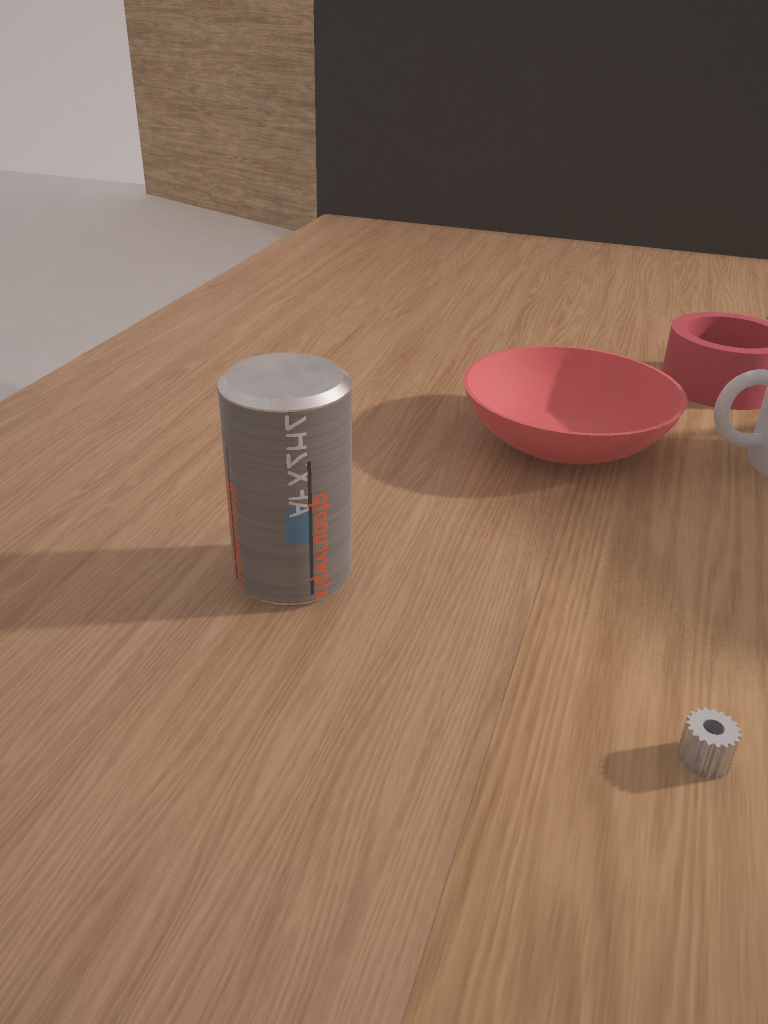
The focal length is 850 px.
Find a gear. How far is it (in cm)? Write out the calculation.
Position in the image: (708, 743)
Edges: (697, 776), (718, 713)
Apparent size = √((718 − 697)² + (776 − 713)²) = 66 px
Real size ≈ 2.8 cm
Distance from the camera = focal length × real size ÷ apparent size = 850 × 2.8 ÷ 66 = 36.1 cm
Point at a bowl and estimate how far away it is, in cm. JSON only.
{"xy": [573, 402], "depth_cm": 66.8}
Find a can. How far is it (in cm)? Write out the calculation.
Position in the image: (288, 475)
Edges: (285, 353), (285, 605)
Apparent size = 605 − 353 = 252 px
Real size ≈ 13.2 cm
Distance from the camera = focal length × real size ÷ apparent size = 850 × 13.2 ÷ 252 = 44.5 cm
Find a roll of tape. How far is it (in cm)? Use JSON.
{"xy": [717, 361], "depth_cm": 67.2}
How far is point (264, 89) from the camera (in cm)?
425.2
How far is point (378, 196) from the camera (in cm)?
119.2
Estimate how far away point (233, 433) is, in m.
0.409
